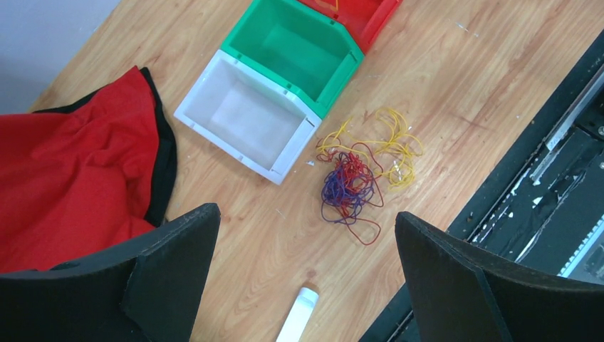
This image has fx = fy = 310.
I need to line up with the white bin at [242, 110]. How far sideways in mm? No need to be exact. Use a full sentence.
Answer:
The lateral offset of the white bin at [242, 110] from the gripper fingertips is 115 millimeters left.
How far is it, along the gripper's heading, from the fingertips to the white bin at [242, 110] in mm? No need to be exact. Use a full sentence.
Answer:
Only counting the approach direction, the white bin at [242, 110] is forward of the fingertip plane by 331 millimeters.
